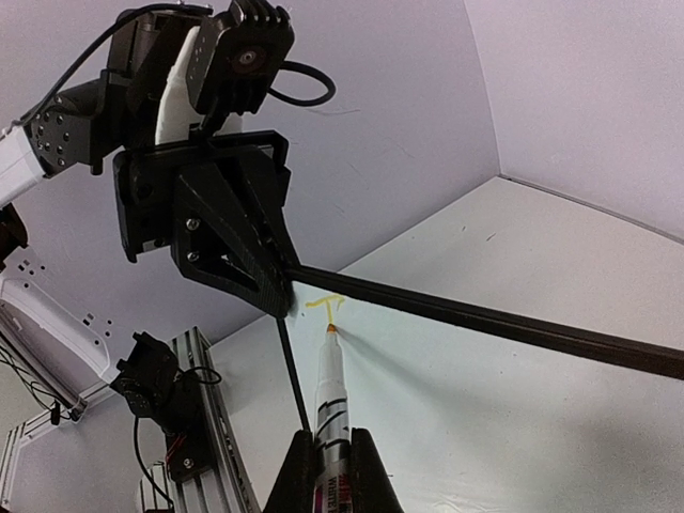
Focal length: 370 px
I need the actual distance from the marker located at [333, 390] to the spot at [475, 423], not the on-screen one. Answer in mm. Digits only. 50
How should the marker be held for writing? Firmly by the barrel, tip pressed lightly.
distance from camera to the spot at [60, 107] in mm? Digits only. 197
the spot at [627, 305] or the spot at [546, 213] nearer to camera spot at [627, 305]
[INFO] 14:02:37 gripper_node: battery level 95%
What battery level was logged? The logged battery level was 95%.
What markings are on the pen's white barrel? It has dark slanted stripes on its barrel.
Who's farther from the camera here, the spot at [424, 112] or the marker located at [333, 390]? spot at [424, 112]
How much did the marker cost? I can't tell the marker's price from the photo.
